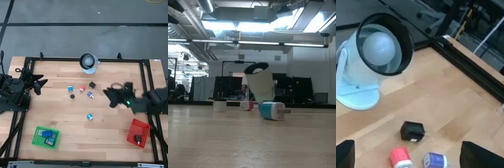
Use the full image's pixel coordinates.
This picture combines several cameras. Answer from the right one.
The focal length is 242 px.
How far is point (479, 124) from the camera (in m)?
0.632
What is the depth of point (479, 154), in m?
0.089
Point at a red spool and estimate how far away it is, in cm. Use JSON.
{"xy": [401, 157], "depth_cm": 42.7}
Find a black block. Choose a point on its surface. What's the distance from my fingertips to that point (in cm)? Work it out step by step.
Where the fingertips would meet: at (406, 150), depth: about 11.0 cm
Black block: at (412, 130), depth: about 48.1 cm
Forward = object depth - fingertip depth = 48.1 - 11.0 = 37.1 cm
Right of the fingertips: about 4.5 cm
Down from the fingertips: about 2.5 cm
Distance = sqrt(forward^2 + right^2 + down^2) = sqrt(37.1^2 + 4.5^2 + 2.5^2) = 37.5 cm
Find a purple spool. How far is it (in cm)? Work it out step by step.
Pixel: (435, 163)
Edge pixels: (423, 162), (446, 162)
Size in the image = 446 - 423 = 23 px
Real size: about 4.4 cm
Depth = focal length * real size / size in the image = 242 * 4.4 / 23 = 46.3 cm
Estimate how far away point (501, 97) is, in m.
0.751
